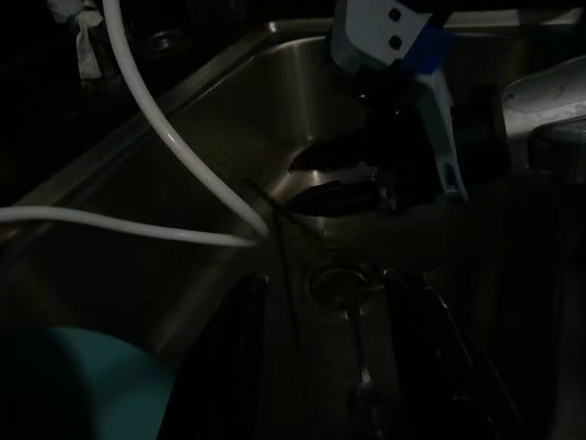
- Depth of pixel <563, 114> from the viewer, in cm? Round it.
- 19 cm
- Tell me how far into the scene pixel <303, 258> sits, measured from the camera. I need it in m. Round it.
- 0.46 m
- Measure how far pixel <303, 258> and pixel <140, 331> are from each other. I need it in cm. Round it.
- 19 cm
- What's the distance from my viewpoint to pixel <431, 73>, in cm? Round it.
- 18 cm
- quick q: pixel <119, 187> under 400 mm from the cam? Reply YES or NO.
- YES
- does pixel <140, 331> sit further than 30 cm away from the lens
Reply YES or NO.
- YES
